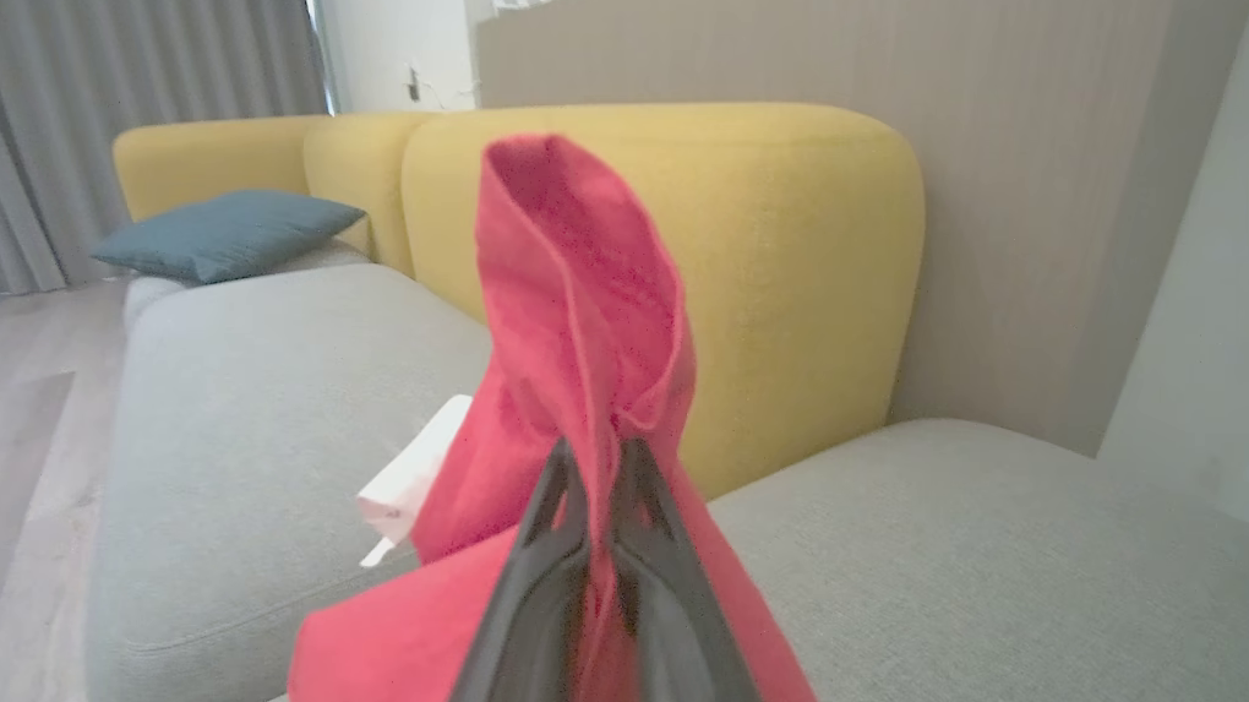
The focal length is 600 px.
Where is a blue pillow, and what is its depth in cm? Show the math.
Location: (219, 240)
Edges: (103, 261), (361, 210)
Size in the image = √((361 − 103)² + (261 − 210)²) = 263 px
Actual size ≈ 62.3 cm
Depth = focal length × actual size ÷ size in the image = 600 × 62.3 ÷ 263 = 142.1 cm
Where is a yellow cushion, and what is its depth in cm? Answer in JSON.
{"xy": [779, 188], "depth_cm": 56.6}
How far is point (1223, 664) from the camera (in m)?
0.341
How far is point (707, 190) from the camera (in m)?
0.598
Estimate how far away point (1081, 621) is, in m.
0.374
